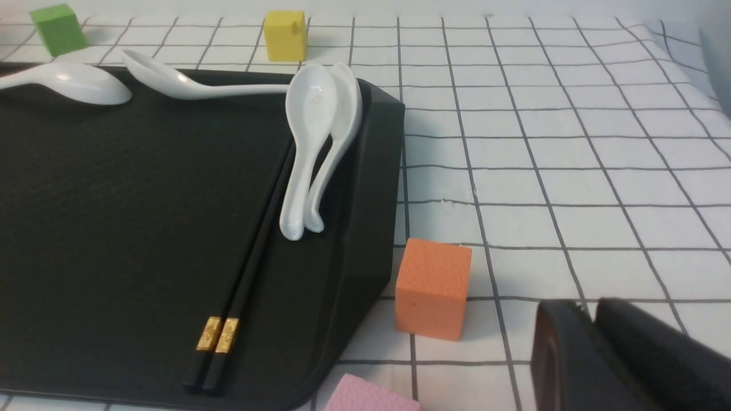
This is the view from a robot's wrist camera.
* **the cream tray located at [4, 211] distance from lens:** not in frame
* **the surface at [446, 70] z-depth:** 18.3in
